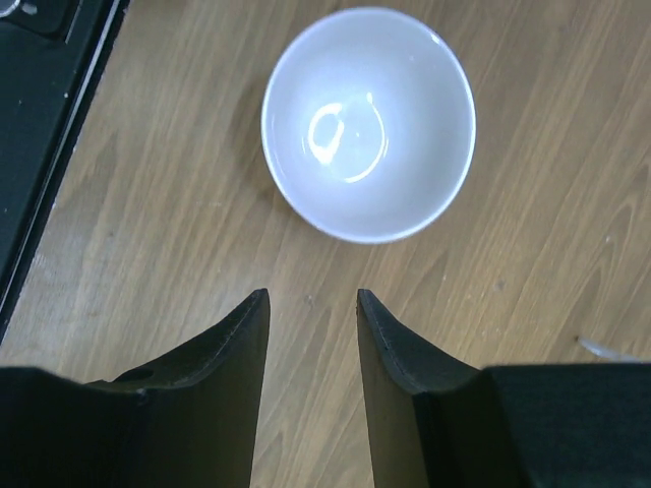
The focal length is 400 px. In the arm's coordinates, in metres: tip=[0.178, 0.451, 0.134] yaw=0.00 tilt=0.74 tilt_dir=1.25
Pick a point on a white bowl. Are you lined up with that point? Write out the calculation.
White bowl: at (369, 107)
Where the gripper would land, going straight down: (269, 247)
Offset right in the picture ≈ 0.065 m
Offset up in the picture ≈ 0.087 m
Picture right, in the arm's axes = (cos(yaw), sin(yaw)) = (cos(0.00), sin(0.00)) = (1.000, 0.000)
Picture up, in the arm's axes = (-sin(yaw), cos(yaw)) = (0.000, 1.000)
Move = offset right × picture right + offset up × picture up = 0.065 × (1.000, 0.000) + 0.087 × (0.000, 1.000) = (0.065, 0.087) m
Target = tip + move = (0.178, 0.451) + (0.065, 0.087) = (0.243, 0.538) m
Distance to move = √(0.065² + 0.087²) = 0.109 m
Lined up (within 0.02 m)? 0.109 ≥ 0.02, so no
